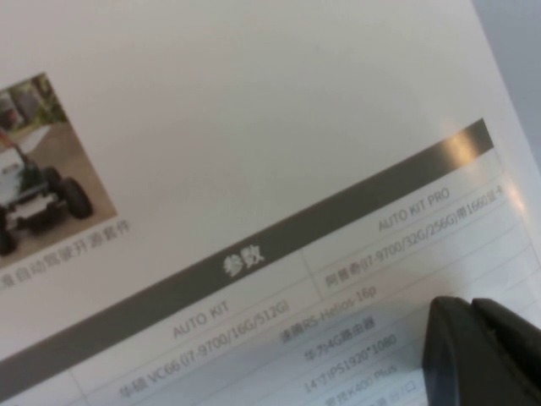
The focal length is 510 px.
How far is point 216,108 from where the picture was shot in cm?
10.9

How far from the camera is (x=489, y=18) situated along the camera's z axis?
0.129 meters

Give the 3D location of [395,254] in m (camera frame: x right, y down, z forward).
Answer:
(0.029, 0.010, 0.118)

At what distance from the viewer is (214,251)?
0.108 m

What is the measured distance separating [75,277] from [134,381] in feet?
0.079

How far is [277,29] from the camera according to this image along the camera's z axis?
113 millimetres

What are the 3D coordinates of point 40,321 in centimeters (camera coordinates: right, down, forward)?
(-4.4, 2.2, 10.1)

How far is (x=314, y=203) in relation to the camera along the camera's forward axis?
114 millimetres

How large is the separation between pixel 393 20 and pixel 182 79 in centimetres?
5.2

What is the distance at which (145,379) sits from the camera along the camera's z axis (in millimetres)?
105

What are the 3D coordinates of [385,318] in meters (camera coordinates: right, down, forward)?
(0.027, 0.025, 0.117)

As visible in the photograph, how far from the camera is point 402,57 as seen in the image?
0.121 m

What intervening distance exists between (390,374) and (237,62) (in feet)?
0.254

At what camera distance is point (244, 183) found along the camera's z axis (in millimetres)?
110

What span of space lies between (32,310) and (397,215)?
8.0 centimetres

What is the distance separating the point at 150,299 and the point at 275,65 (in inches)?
2.23

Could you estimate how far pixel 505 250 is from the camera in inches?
4.95

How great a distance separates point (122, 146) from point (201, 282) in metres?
0.032
